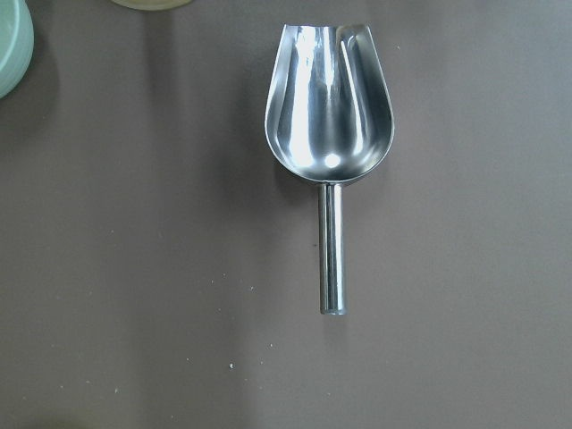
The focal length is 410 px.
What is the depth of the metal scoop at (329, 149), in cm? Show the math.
Physical size ≈ 23.4 cm
Edges: (329, 27), (329, 313)
Size in pixels = 313 - 27 = 286 px
Depth = focal length · physical size / size in pixels = 410 · 23.4 / 286 = 33.5 cm
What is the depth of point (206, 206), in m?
0.351
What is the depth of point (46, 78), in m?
0.357
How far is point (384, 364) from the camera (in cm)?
34.2
